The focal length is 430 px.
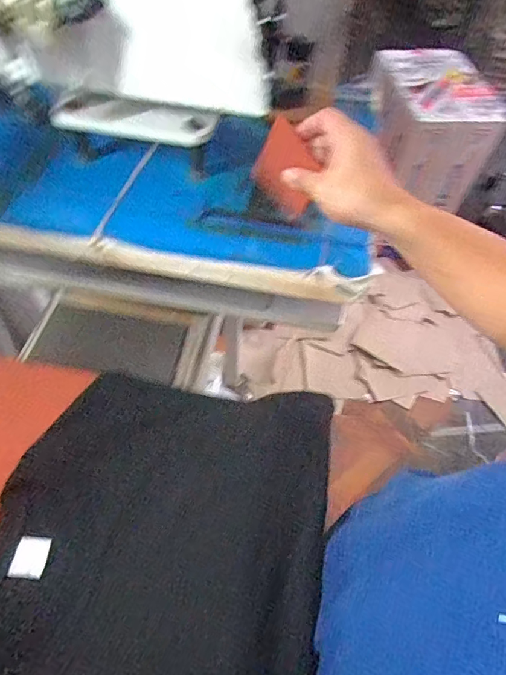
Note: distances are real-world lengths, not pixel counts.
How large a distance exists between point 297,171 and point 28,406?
41.0cm

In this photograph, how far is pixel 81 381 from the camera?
0.528 m

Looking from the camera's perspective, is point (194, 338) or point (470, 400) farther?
point (470, 400)

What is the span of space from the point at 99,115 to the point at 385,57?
1471 millimetres

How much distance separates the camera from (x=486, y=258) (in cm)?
37.3

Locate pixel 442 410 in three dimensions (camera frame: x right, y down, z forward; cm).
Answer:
(68.4, 26.3, 156.1)

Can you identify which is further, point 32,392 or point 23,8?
point 32,392

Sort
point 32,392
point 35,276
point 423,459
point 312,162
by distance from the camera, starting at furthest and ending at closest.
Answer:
1. point 423,459
2. point 35,276
3. point 32,392
4. point 312,162

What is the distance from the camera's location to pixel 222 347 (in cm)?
135.9

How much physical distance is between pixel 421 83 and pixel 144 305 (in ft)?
4.787

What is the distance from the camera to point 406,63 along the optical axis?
1.572 m

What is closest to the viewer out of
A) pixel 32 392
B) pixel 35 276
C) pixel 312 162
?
pixel 312 162

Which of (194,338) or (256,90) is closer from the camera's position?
(256,90)

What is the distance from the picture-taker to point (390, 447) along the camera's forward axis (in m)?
1.485

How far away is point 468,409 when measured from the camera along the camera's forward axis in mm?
1567

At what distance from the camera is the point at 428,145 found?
1.499 m

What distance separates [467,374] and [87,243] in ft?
5.006

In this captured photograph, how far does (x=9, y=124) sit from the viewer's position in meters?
0.491

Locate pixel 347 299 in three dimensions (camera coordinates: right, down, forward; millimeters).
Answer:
(110, -44, 504)

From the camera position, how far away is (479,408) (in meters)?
1.568

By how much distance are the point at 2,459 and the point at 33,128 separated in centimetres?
38.1

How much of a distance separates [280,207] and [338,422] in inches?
44.40

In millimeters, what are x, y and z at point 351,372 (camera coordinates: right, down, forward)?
(366, 131, 1604)
